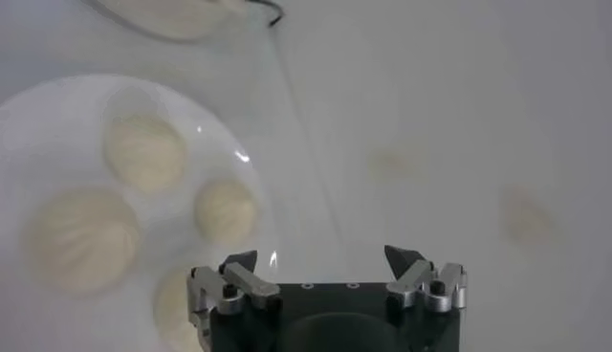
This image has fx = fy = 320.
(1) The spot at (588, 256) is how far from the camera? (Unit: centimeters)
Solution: 45.6 centimeters
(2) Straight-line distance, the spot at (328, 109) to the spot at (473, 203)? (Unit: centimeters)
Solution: 31.3 centimeters
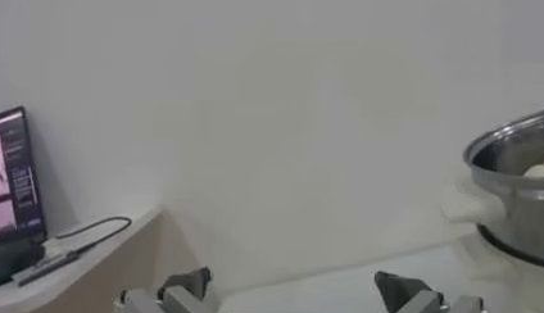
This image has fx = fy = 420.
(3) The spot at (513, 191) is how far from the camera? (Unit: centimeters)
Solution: 33.5 centimeters
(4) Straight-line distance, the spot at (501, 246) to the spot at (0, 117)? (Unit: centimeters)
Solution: 87.6 centimeters
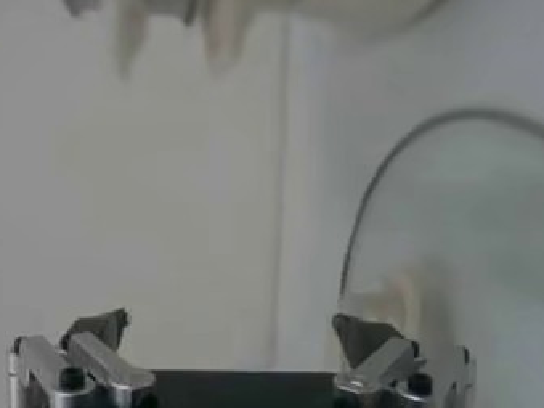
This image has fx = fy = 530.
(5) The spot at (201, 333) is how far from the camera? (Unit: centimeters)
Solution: 62.8 centimeters
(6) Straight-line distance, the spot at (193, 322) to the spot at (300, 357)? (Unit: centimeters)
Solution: 14.4 centimeters
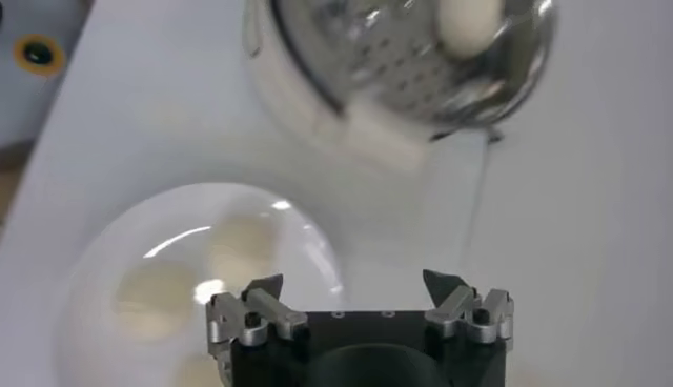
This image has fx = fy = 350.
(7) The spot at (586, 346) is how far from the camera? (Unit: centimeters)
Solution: 40.2 centimeters
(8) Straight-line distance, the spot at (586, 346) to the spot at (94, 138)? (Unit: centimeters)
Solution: 60.2 centimeters
